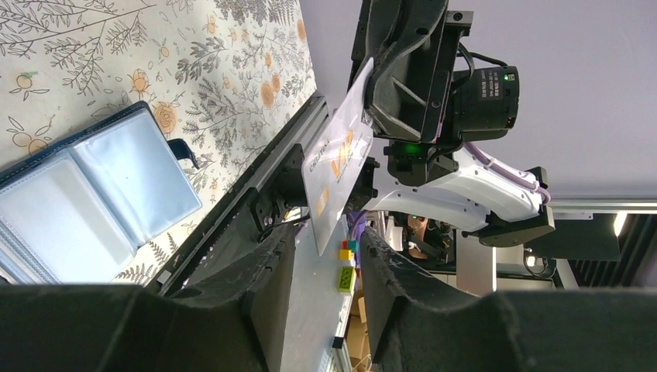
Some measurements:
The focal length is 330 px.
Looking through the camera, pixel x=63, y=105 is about 22.9 cm away.
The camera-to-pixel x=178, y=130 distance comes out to 33.5 cm.
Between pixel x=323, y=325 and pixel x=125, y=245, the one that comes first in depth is pixel x=125, y=245.
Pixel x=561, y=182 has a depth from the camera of 75.8 cm.
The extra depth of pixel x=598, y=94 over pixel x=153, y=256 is 33.0 cm.
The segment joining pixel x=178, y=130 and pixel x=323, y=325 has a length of 56.5 cm.
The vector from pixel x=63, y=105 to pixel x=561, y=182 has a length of 89.2 cm.
